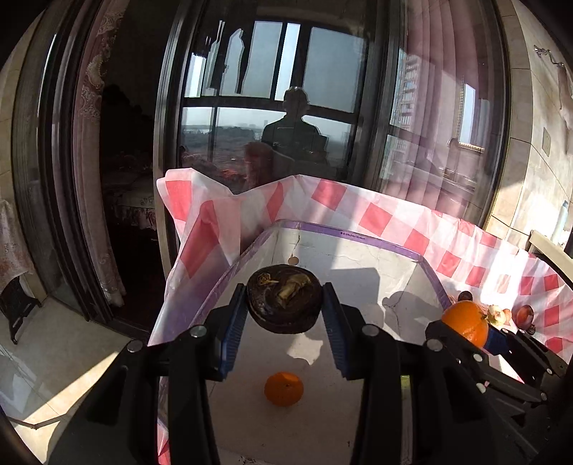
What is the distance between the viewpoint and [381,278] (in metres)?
0.341

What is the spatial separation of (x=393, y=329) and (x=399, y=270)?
0.321 feet

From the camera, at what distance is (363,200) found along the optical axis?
0.428 m

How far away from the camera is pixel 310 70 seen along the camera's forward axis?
44.4 cm

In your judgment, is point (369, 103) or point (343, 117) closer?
point (369, 103)

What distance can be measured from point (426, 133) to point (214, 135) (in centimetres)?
66.7

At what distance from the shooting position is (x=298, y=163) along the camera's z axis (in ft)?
1.819

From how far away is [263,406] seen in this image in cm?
18.6

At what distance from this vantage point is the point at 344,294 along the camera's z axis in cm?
36.8

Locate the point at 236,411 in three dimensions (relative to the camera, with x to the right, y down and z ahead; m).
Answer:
(-0.052, 0.186, 0.175)

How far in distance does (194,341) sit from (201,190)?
0.165m

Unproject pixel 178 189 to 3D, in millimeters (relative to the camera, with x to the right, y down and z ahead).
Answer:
(-126, -54, 236)

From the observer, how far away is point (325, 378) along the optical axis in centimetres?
22.8

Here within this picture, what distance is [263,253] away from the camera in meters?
0.299

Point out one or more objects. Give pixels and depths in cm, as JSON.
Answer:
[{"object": "small orange tangerine", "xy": [284, 389], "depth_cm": 18.8}, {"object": "dark brown round mangosteen-like fruit", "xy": [285, 299], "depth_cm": 10.4}, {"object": "white purple-rimmed box", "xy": [358, 238], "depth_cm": 33.3}]

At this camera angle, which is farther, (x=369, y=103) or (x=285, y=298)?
(x=369, y=103)

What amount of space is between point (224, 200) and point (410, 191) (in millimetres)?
683

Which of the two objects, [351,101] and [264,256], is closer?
[264,256]
